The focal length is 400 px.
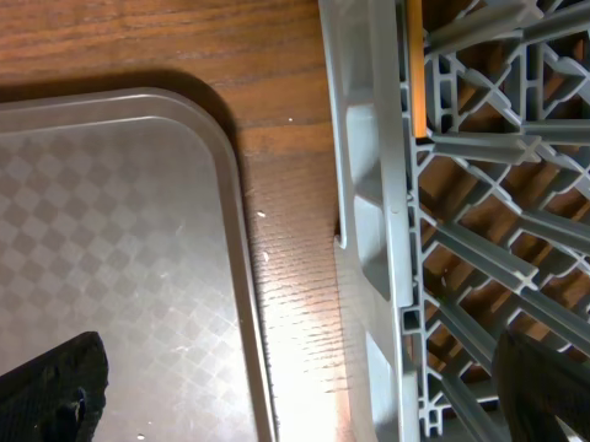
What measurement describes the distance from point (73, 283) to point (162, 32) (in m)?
0.16

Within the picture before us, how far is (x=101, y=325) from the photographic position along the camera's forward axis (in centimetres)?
25.3

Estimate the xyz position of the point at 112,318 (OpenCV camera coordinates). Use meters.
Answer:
(-0.116, 0.062, 0.252)

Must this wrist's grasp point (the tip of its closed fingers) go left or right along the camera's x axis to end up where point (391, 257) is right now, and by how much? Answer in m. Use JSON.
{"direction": "right", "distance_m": 0.037}

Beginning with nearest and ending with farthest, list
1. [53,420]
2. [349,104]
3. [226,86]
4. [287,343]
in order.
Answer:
1. [53,420]
2. [349,104]
3. [226,86]
4. [287,343]

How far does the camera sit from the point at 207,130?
8.94 inches

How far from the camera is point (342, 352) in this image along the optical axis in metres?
0.27

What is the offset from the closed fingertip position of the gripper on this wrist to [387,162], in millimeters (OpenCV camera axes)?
(34, -55, 46)

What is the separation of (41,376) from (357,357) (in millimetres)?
206

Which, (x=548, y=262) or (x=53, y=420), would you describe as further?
(x=548, y=262)

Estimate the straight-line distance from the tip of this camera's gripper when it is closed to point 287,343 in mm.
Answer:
180

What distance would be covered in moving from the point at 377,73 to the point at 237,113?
11.5cm

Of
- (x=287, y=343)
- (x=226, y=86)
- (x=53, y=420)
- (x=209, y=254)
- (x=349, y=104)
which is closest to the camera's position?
(x=53, y=420)

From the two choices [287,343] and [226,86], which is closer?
[226,86]

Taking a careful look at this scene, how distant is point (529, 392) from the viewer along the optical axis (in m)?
0.08

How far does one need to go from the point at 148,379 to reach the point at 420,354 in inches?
7.35

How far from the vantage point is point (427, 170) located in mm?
244

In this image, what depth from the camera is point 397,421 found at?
17.3cm

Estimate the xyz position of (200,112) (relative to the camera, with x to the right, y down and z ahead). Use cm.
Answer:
(-5.3, -6.1, 22.3)

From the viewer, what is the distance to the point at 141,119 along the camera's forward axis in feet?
0.74

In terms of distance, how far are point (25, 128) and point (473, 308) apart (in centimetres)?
30.0

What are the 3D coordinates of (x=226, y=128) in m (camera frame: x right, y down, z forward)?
(-0.040, -0.054, 0.232)

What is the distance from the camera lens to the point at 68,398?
8.1 centimetres

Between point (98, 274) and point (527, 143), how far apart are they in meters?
0.24

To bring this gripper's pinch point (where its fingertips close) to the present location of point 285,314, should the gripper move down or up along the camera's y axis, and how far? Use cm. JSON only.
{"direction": "down", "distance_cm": 2.8}

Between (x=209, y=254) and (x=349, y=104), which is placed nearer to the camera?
(x=349, y=104)

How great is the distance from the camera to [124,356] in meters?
0.26
